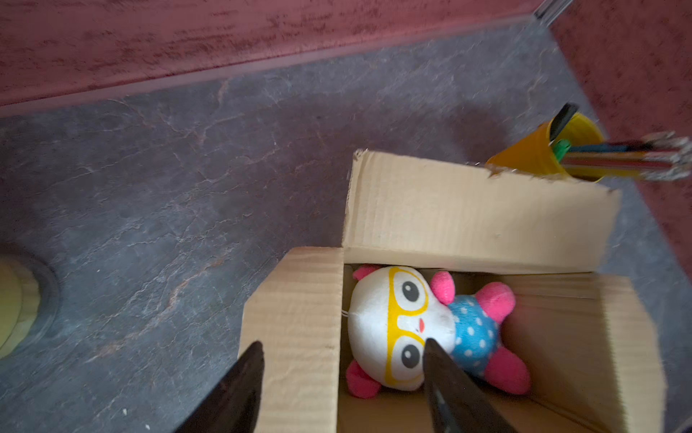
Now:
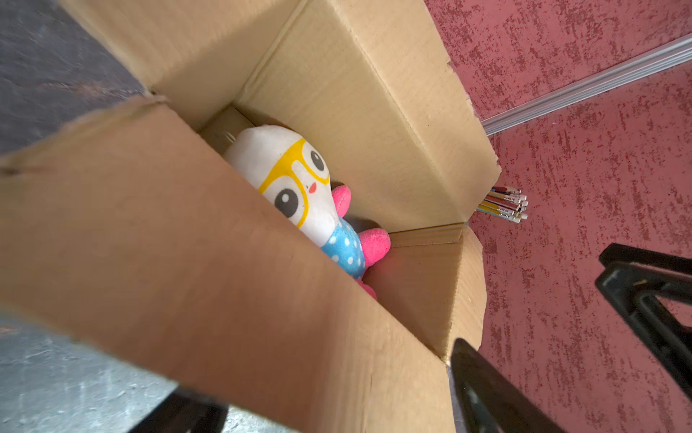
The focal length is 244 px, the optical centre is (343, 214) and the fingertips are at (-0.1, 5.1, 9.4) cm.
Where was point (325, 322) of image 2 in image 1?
out of view
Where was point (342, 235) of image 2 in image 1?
[463, 327]
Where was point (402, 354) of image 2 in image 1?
out of view
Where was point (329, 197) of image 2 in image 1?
[436, 313]
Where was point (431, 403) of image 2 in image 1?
out of view
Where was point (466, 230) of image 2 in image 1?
[600, 279]
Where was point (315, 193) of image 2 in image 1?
[425, 325]
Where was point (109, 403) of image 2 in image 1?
out of view
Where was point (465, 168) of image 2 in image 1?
[563, 233]
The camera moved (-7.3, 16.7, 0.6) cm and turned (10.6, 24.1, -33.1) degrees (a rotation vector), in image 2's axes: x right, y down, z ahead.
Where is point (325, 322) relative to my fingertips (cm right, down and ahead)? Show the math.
Same point in image 1: out of view, so can't triangulate
Depth by eye ≈ 10.8 cm
Right of the camera ≈ -0.8 cm
Down from the camera ≈ 4.5 cm
Offset = (right, down, depth) − fingertips = (-0.8, 4.5, 10.8) − (-0.1, 5.1, 9.4) = (-0.7, -0.6, 1.4) cm
Between the fingers? no
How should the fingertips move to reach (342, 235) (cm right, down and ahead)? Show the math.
Same point in image 1: (463, 327)
Lens distortion: small
With the camera's turn undone = (463, 327) rotated by (-10.6, -24.1, 33.1) degrees = (267, 401)
Disparity in y = 401 − 235 = 166 px
Pixels from centre = 401 − 214 = 187 px
Depth = (focal length × move down − pixels from centre × move ahead) / disparity = (244 × 16.7 − 187 × 0.6) / 166 = (4074.8 − 112.2) / 166 = 3962.6 / 166 = 23.9 cm
Right of the camera ≈ 0.0 cm
Down from the camera ≈ 1.8 cm
Offset = (right, down, depth) − fingertips = (0.0, 1.8, 23.9) − (-0.1, 5.1, 9.4) = (0.1, -3.3, 14.5) cm
Between the fingers? no
